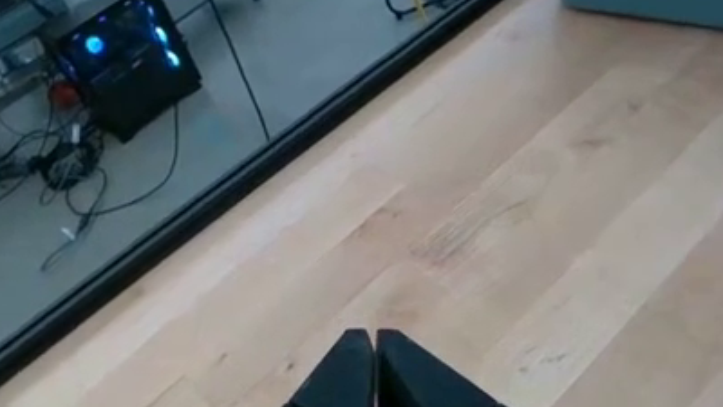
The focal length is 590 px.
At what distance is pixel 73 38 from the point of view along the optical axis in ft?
7.565

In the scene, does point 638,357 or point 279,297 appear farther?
point 279,297

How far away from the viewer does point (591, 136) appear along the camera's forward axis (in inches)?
17.81

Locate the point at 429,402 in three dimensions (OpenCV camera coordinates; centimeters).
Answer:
(0.9, 2.6, 7.4)

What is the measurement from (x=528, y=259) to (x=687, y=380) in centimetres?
11.3

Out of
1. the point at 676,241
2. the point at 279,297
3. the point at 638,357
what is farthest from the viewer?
the point at 279,297

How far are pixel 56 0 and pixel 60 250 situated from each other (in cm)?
108.3

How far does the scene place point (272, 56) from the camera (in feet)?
8.971

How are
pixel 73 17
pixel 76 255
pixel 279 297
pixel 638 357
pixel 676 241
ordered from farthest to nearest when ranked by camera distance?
pixel 73 17
pixel 76 255
pixel 279 297
pixel 676 241
pixel 638 357

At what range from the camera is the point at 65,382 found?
40.3cm

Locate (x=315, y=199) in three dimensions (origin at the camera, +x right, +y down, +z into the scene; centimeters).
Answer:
(-3.9, -0.2, 48.0)

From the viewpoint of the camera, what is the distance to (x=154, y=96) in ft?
8.571

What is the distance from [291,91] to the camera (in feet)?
8.060

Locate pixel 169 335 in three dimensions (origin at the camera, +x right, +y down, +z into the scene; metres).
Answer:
(-0.141, 0.096, 0.412)

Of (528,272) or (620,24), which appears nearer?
(528,272)

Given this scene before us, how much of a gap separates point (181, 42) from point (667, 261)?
101.80 inches

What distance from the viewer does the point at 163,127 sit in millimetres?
2548

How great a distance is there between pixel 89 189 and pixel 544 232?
7.599 ft

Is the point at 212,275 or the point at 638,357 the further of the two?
the point at 212,275

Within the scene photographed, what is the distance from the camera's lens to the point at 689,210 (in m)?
0.379

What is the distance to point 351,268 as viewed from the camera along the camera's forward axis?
0.415m

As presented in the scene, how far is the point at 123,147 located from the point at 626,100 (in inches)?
94.41

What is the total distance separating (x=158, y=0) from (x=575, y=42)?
233.2 cm
